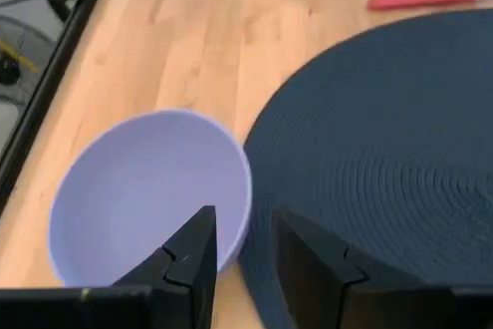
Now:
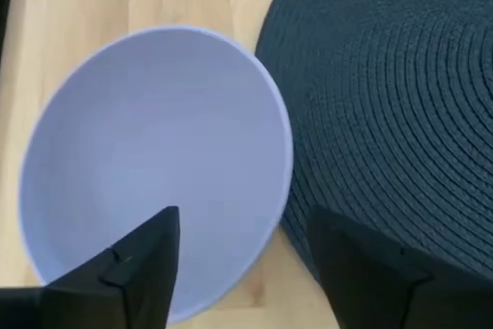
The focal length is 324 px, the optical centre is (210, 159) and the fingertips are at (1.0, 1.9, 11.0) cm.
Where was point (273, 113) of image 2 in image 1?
[242, 188]
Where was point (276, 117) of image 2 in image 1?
[243, 191]
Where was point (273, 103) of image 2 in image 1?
[243, 181]
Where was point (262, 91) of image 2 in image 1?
[239, 168]
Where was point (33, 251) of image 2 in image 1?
[57, 264]
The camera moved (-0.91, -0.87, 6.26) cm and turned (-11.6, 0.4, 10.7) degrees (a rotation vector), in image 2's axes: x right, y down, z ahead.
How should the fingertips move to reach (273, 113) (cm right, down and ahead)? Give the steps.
In image 1: (242, 188)
Lens distortion: small
Corrected for the turn = (242, 188) rotated by (11.6, -0.4, -10.7) degrees = (239, 116)
Disparity in x = 239 − 273 = -34 px
Pixels from centre = 239 − 210 = 29 px
Depth = (focal length × move right − pixels from centre × move ahead) ÷ disparity = (324 × (-0.91) − 29 × 6.26) ÷ (-34) = (-294.84 − 181.54) ÷ (-34) = -476.38 ÷ (-34) = 14.0 cm
Right of the camera = (x − centre x) × depth ÷ focal length = (273 − 210) × 14.0 ÷ 324 = 2.7 cm
Down from the camera = (y − centre y) × depth ÷ focal length = (113 − 159) × 14.0 ÷ 324 = -2.0 cm
From the fingertips = (right, down, depth) − fingertips = (2.7, -2.0, 14.0) − (1.0, 1.9, 11.0) = (1.7, -3.9, 3.0) cm
Between the fingers? no
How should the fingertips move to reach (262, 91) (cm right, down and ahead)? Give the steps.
In image 1: (239, 168)
Lens distortion: small
Corrected for the turn = (239, 168) rotated by (11.6, -0.4, -10.7) degrees = (232, 97)
Disparity in x = 232 − 262 = -30 px
Pixels from centre = 232 − 210 = 22 px
Depth = (focal length × move right − pixels from centre × move ahead) ÷ disparity = (324 × (-0.91) − 22 × 6.26) ÷ (-30) = (-294.84 − 137.72) ÷ (-30) = -432.56 ÷ (-30) = 14.4 cm
Right of the camera = (x − centre x) × depth ÷ focal length = (262 − 210) × 14.4 ÷ 324 = 2.3 cm
Down from the camera = (y − centre y) × depth ÷ focal length = (91 − 159) × 14.4 ÷ 324 = -3.0 cm
From the fingertips = (right, down, depth) − fingertips = (2.3, -3.0, 14.4) − (1.0, 1.9, 11.0) = (1.3, -4.9, 3.4) cm
Between the fingers? no
